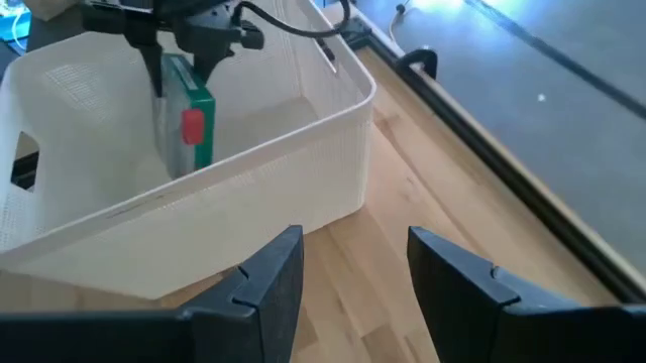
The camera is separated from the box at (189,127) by 0.347 m.
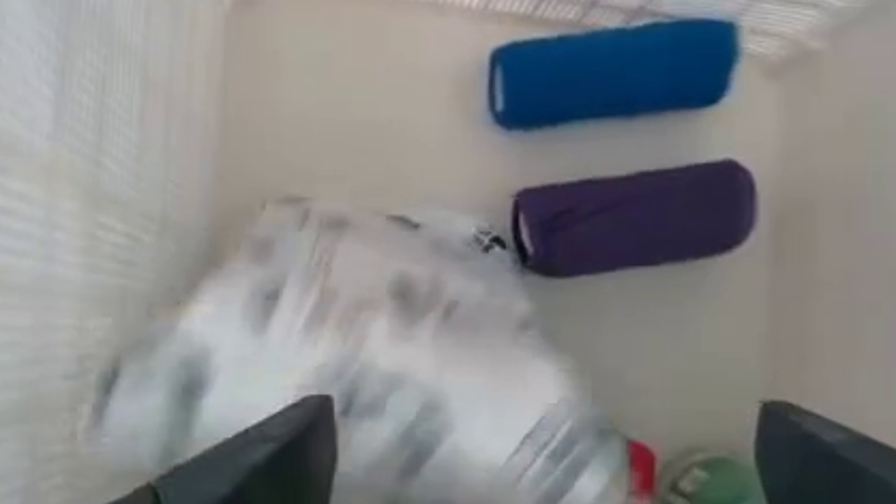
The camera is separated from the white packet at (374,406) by 0.175 m.
